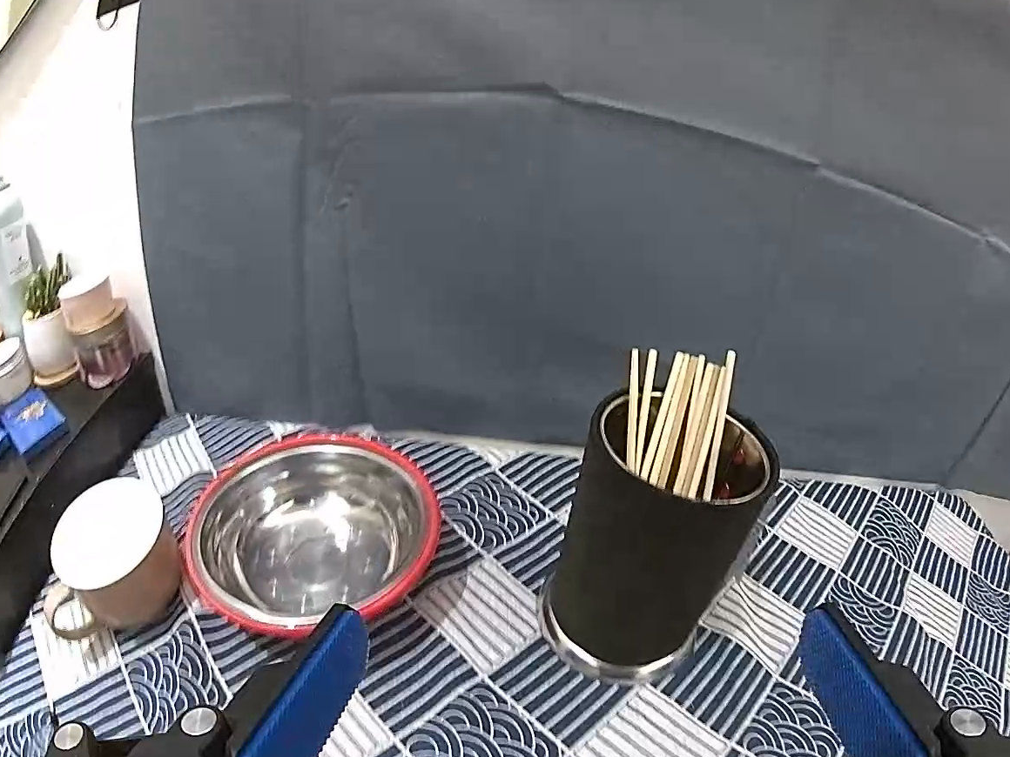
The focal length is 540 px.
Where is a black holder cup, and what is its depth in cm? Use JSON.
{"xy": [649, 557], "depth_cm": 27.6}
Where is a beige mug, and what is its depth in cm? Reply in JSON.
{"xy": [136, 584], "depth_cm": 25.1}
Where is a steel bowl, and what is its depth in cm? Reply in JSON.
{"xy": [305, 525], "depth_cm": 36.6}
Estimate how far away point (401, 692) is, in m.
0.30
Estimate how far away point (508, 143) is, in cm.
33.9
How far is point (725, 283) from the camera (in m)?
0.42
